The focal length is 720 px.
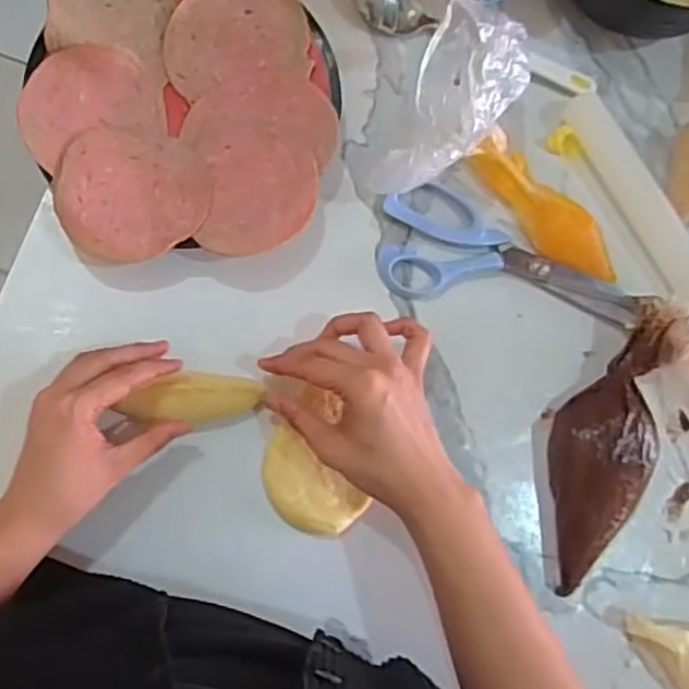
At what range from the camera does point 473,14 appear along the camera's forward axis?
45.0 cm

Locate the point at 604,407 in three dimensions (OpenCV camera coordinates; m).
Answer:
(0.155, 0.036, 0.510)

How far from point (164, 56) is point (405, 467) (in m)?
0.331

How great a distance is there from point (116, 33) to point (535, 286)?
345 millimetres

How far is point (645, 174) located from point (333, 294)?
0.745 ft

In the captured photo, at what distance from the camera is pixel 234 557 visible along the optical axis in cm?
48.2

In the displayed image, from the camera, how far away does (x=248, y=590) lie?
0.482m

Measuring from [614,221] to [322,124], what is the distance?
219mm

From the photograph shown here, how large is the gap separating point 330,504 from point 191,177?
239mm

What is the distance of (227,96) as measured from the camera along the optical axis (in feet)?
1.666

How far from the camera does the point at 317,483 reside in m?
0.484

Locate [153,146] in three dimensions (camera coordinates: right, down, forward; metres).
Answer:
(-0.138, -0.142, 0.490)

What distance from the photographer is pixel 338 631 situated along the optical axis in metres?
0.484

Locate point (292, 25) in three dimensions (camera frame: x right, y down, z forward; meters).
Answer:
(-0.040, -0.229, 0.505)

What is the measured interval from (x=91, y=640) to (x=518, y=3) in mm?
521

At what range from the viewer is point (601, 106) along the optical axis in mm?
550

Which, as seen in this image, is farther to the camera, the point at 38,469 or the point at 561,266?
the point at 561,266

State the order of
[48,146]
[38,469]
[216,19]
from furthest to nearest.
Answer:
[216,19] > [48,146] > [38,469]

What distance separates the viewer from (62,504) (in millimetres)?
397

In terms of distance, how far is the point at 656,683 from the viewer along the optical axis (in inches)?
20.33

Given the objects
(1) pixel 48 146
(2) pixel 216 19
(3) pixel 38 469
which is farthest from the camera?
(2) pixel 216 19

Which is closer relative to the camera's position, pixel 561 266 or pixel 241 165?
pixel 241 165

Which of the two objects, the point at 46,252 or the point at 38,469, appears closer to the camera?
the point at 38,469
